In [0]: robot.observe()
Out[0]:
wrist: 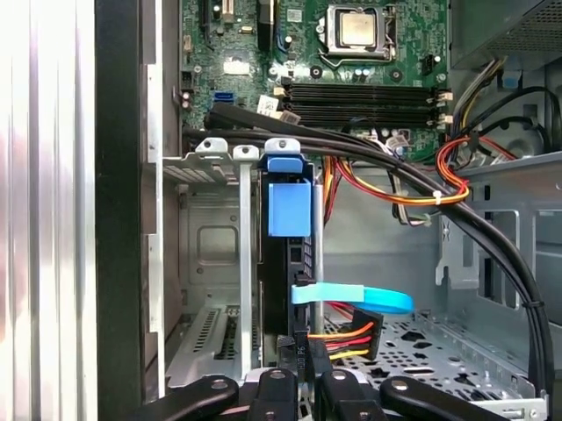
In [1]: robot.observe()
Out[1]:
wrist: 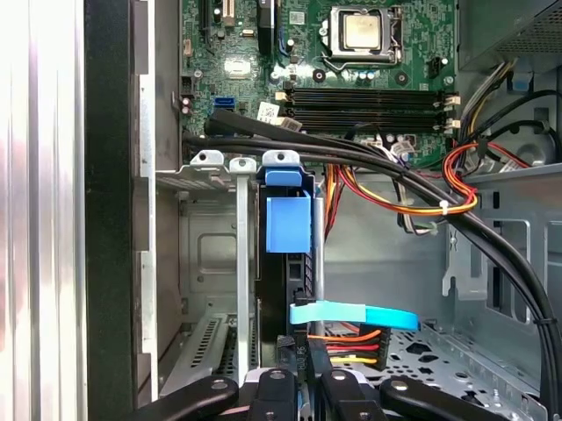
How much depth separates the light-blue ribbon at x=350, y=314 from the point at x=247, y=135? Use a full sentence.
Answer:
The front-to-back separation from the light-blue ribbon at x=350, y=314 back to the point at x=247, y=135 is 82 millimetres.
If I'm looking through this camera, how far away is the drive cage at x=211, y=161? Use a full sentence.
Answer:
In camera coordinates, the drive cage at x=211, y=161 has a depth of 160 millimetres.
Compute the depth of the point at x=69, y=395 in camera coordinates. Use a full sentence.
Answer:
In camera coordinates, the point at x=69, y=395 has a depth of 314 millimetres.
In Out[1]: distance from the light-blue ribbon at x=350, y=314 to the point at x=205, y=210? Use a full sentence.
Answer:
The actual distance between the light-blue ribbon at x=350, y=314 and the point at x=205, y=210 is close to 190 millimetres.
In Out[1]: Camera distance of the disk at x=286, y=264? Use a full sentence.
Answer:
Seen from the camera, the disk at x=286, y=264 lies at a depth of 167 millimetres.
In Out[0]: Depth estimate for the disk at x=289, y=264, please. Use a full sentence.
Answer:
Looking through the camera, the disk at x=289, y=264 is about 171 millimetres away.
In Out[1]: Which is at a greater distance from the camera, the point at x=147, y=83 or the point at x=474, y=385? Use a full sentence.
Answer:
Of the point at x=147, y=83 and the point at x=474, y=385, the one with the larger depth is the point at x=474, y=385.
